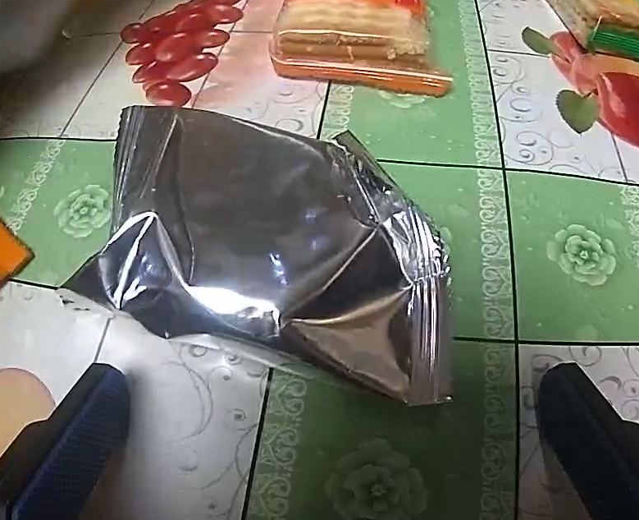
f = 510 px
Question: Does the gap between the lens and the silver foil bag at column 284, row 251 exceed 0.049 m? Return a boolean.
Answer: true

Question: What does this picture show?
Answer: It shows a gripper's view of a shiny silver packet lying on a patterned tablecloth, with a few other packages around it.

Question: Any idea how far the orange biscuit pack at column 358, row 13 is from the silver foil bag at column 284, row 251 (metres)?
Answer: roughly 0.103 m

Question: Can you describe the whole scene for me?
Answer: A shiny, sealed silver packet lies on a tablecloth patterned with green and white squares, flowers and fruit. Parts of other colourful packages show near the edges, including a clear-wrapped one with an orange base at the top. Two dark gripper fingers reach in from the bottom corners.

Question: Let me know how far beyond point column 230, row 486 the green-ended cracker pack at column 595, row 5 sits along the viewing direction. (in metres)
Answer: roughly 0.071 m

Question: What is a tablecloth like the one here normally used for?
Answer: It is used to cover and protect a table while making it look nicer.

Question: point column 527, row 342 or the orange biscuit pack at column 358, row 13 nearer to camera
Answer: point column 527, row 342

